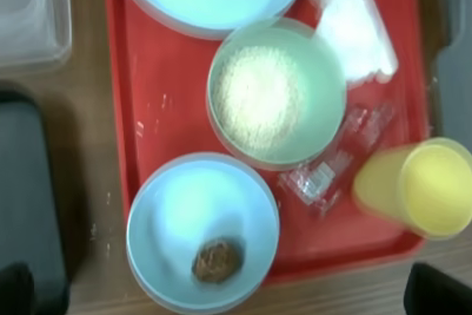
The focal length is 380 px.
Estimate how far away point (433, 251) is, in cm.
39.4
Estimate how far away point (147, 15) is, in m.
0.338
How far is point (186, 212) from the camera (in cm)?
33.6
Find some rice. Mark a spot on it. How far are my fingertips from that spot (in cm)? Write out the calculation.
Where the fingertips would meet: at (219, 281), depth ≈ 9.5 cm
Rice: at (258, 99), depth ≈ 33.9 cm
Forward = object depth - fingertip depth = 33.9 - 9.5 = 24.4 cm
Right of the fingertips ≈ 3.2 cm
Down from the fingertips ≈ -7.5 cm
Straight-line distance = √(forward² + right² + down²) = √(24.4² + 3.2² + (-7.5)²) = 25.7 cm
